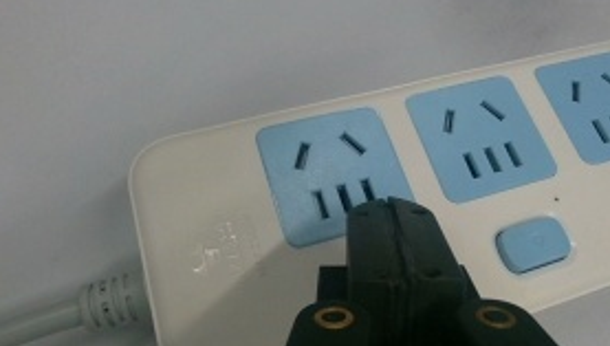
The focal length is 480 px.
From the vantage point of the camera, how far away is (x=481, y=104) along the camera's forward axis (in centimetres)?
13.3

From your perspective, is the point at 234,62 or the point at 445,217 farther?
the point at 234,62

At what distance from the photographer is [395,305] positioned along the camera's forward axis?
75 mm

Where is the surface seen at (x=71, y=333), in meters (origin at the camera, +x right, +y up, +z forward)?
(-0.063, -0.044, 0.130)

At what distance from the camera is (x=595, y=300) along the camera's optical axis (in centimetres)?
13.8

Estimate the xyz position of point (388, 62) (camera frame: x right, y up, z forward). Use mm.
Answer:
(31, 40, 176)

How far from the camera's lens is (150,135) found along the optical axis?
0.523 ft

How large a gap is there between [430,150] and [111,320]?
0.299 feet

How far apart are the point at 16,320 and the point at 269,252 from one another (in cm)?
6.3

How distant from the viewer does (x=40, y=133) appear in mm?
158

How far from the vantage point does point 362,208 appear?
0.373 feet

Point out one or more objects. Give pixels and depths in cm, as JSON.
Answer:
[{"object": "power strip", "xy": [448, 181], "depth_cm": 12.2}]

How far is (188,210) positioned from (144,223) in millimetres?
11

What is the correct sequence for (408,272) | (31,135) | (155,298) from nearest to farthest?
(408,272) → (155,298) → (31,135)

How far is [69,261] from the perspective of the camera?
0.140 m

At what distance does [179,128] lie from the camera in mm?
161

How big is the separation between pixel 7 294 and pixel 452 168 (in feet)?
0.415

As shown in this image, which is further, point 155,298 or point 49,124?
point 49,124
